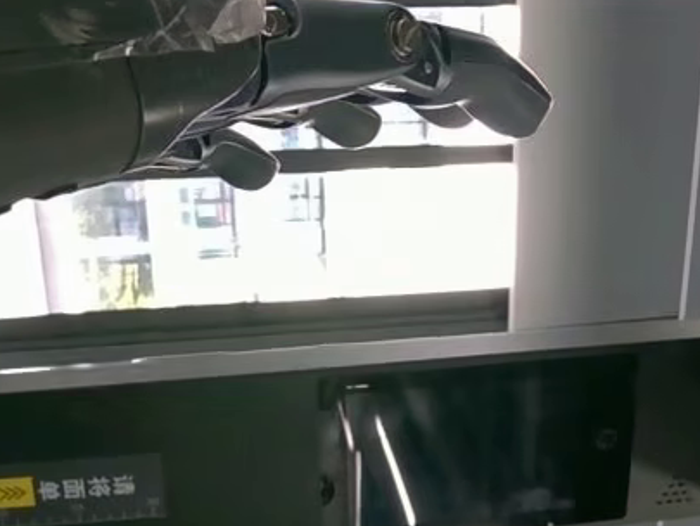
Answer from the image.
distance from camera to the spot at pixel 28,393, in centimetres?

Somewhere near 48.5 centimetres.

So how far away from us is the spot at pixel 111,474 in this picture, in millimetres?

Estimated at 504 millimetres.

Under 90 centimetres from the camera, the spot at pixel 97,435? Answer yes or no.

Yes.

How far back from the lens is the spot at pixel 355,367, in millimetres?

Estimated at 500 millimetres.

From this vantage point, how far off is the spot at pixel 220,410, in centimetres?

Around 49.9 centimetres.

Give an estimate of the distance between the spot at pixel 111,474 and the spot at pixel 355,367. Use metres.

They're about 0.183 metres apart.

